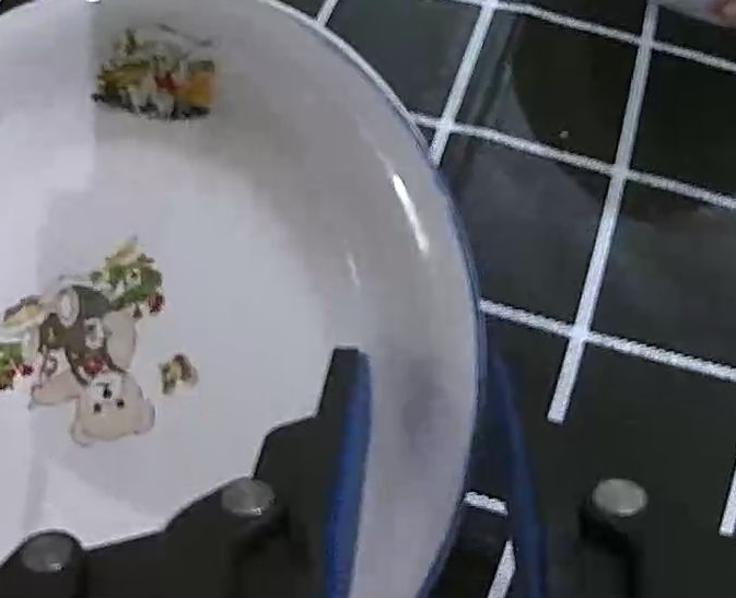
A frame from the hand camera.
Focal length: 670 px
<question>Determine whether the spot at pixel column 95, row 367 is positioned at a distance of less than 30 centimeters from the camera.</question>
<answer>Yes.</answer>
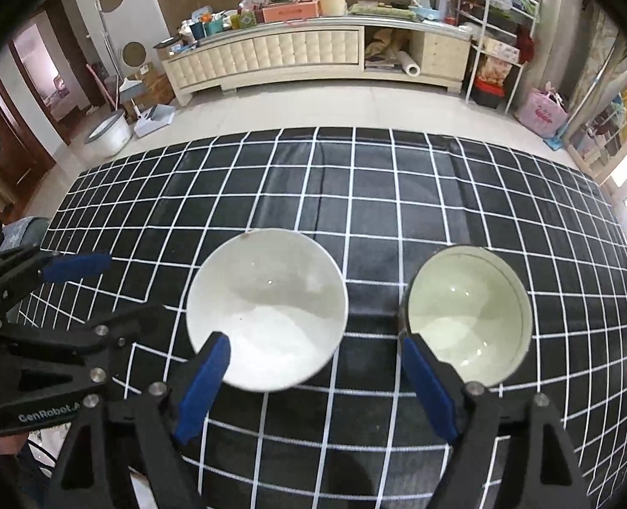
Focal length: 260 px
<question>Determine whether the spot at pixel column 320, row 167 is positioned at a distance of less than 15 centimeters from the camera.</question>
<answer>No.</answer>
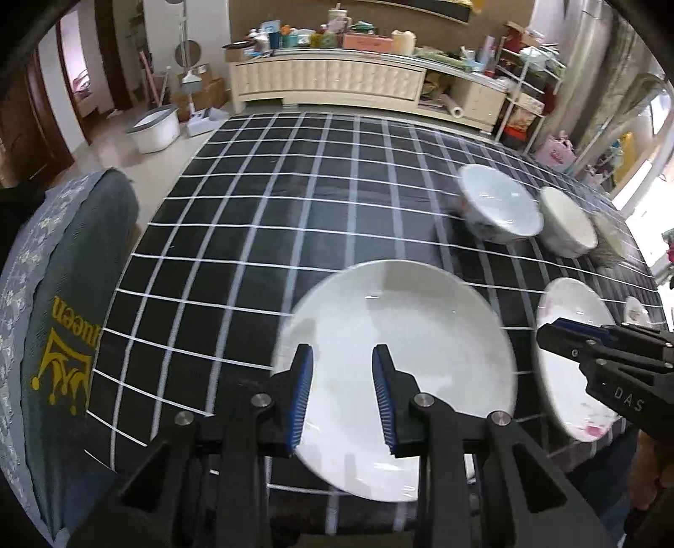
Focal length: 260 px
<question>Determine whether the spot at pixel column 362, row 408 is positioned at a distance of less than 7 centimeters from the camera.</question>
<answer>No.</answer>
